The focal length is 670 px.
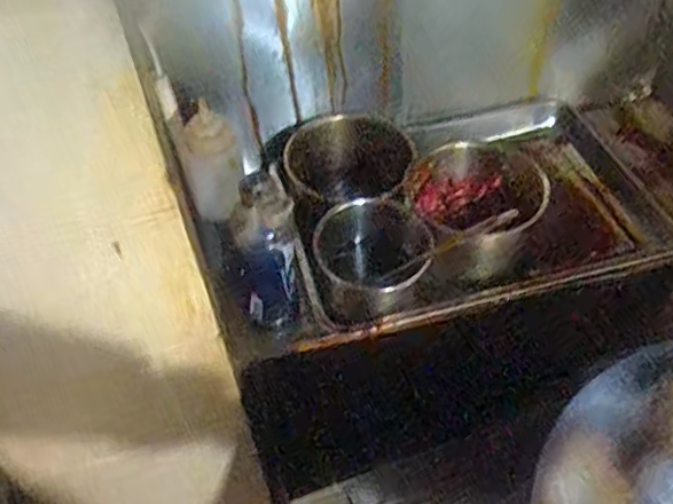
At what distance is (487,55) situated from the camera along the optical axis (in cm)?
103.5

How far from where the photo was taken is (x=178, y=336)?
30.59 inches

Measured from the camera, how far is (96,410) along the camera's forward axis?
32.53 inches

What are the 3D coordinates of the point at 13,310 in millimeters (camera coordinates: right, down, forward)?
(-328, 60, 684)

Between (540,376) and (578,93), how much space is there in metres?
0.454

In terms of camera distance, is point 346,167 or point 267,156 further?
point 346,167

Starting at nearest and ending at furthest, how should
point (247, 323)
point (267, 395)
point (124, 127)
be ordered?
point (124, 127) < point (247, 323) < point (267, 395)

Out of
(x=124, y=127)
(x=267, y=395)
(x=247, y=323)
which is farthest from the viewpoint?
(x=267, y=395)

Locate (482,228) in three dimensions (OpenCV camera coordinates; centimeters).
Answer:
(17.3, -2.8, 80.2)

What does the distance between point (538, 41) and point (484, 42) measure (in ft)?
0.294

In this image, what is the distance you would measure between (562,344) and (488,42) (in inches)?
18.20

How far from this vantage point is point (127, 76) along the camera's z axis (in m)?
0.507

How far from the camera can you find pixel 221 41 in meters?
0.787

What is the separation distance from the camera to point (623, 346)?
95.7 centimetres

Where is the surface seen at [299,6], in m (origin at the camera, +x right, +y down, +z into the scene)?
(-0.047, -0.315, 0.863)

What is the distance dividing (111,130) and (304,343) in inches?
13.94

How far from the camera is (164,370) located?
81.3cm

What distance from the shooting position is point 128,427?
0.859 m

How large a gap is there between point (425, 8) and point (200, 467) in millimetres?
725

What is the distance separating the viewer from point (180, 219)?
64.2 cm

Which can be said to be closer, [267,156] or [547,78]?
[267,156]

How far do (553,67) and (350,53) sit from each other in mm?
347

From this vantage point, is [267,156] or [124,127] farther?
[267,156]
